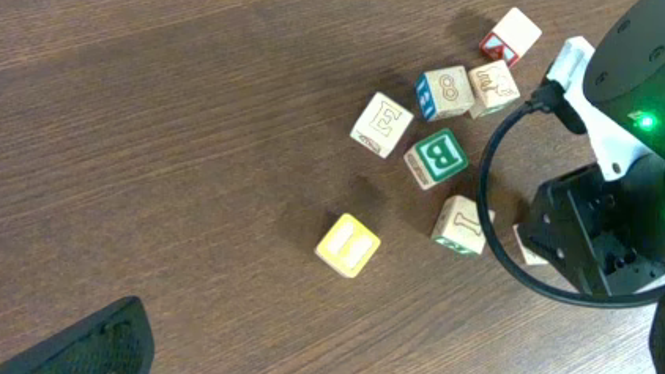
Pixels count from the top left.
the yellow-faced cube @ (345, 250) - width: 3.1 cm
